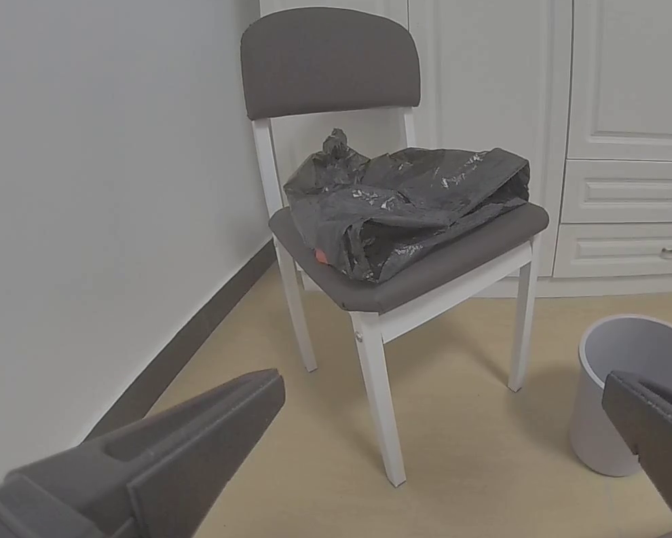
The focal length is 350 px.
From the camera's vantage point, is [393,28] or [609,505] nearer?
[609,505]

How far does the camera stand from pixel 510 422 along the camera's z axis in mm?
653

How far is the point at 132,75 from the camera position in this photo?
2.430 feet

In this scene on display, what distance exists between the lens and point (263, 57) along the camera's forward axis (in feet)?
1.835

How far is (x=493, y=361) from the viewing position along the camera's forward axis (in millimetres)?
809

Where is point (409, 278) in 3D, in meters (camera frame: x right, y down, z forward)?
(0.082, 0.011, 0.398)

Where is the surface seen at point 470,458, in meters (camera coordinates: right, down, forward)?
(0.234, 0.373, 0.615)

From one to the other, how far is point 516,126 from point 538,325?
55.2cm

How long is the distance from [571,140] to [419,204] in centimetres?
54.3

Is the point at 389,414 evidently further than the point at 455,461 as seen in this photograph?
No

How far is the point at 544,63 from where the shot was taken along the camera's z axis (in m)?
0.626

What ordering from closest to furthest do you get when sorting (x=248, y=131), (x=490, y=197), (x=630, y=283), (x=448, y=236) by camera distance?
1. (x=448, y=236)
2. (x=490, y=197)
3. (x=630, y=283)
4. (x=248, y=131)

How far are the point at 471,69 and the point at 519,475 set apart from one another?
2.876 ft

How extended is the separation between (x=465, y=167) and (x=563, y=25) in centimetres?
50.3

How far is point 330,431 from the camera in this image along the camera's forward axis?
2.440 feet

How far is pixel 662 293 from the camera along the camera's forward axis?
81.0 centimetres

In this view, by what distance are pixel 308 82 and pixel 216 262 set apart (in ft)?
2.259

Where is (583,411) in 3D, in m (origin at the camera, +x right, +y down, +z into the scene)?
(0.394, 0.263, 0.487)

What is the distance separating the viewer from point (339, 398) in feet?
2.682

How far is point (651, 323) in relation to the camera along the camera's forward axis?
0.476 meters

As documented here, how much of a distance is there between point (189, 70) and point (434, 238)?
89.1cm

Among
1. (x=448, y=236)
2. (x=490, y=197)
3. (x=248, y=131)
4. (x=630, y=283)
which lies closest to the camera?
(x=448, y=236)

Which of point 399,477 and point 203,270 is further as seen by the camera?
point 203,270
